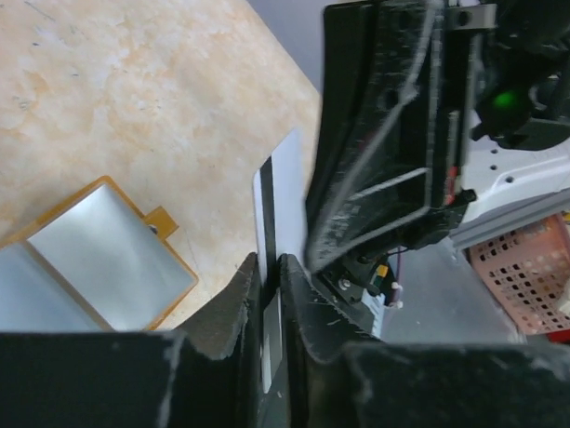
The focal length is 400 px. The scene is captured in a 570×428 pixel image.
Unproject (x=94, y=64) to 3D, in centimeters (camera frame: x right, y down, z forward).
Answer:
(-16.6, -13.0, 34.1)

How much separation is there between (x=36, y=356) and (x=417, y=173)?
0.191m

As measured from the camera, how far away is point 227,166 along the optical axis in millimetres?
416

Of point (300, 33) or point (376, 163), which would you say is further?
point (300, 33)

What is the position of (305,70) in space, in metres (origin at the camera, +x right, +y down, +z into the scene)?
(0.034, -0.243, 0.679)

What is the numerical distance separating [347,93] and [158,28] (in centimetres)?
33.0

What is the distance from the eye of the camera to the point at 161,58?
0.412 m

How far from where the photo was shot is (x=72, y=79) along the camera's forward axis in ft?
1.038

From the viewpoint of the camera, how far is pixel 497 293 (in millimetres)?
844

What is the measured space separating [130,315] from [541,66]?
12.03 inches

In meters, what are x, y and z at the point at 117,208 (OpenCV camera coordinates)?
(-0.114, -0.004, 0.268)

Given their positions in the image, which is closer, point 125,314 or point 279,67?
point 125,314

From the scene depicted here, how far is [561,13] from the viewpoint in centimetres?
20.7

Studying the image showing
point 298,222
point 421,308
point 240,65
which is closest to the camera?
point 298,222

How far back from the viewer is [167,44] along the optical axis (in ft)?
1.411

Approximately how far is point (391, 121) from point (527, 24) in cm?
11.0

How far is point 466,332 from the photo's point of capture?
67.9 cm

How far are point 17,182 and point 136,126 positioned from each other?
0.390 ft

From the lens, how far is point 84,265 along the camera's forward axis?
247 millimetres

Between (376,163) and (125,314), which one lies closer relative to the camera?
(376,163)

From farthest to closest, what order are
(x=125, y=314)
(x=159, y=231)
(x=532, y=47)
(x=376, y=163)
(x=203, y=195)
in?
(x=203, y=195) → (x=159, y=231) → (x=125, y=314) → (x=532, y=47) → (x=376, y=163)

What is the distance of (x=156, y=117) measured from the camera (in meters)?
0.369

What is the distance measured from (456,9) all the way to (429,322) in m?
0.507
